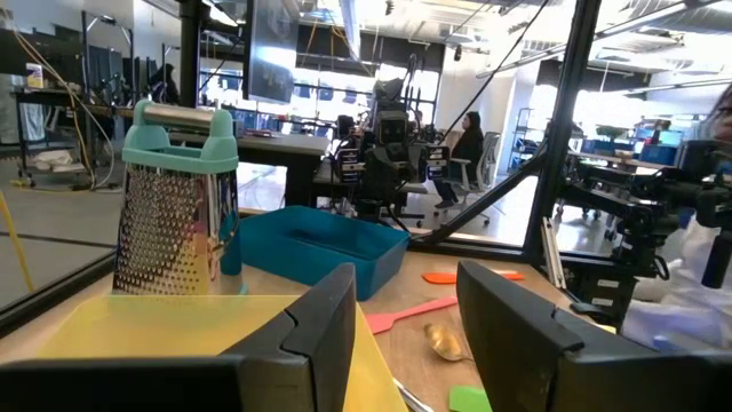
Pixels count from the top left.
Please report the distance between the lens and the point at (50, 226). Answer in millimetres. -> Roughly 2772 mm
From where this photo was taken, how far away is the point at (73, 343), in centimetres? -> Roughly 32.1 cm
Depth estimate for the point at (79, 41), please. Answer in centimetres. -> Roughly 382.6 cm
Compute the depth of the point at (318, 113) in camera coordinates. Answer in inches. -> Roughly 171.7 in
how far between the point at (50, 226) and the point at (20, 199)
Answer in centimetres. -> Roughly 82.2 cm
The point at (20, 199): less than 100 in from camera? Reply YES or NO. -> NO
